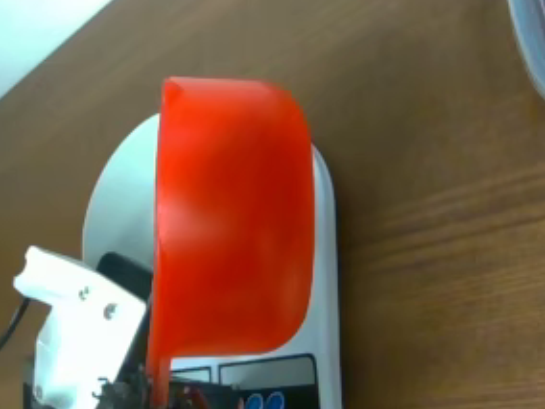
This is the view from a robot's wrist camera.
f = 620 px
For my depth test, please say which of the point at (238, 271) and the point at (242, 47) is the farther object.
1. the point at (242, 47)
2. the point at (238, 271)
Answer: 1.
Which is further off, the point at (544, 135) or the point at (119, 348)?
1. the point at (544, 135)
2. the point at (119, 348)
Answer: 1.
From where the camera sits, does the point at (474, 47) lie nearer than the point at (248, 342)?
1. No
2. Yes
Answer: 1.
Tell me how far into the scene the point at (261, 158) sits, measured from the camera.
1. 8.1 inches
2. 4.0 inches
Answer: 2.
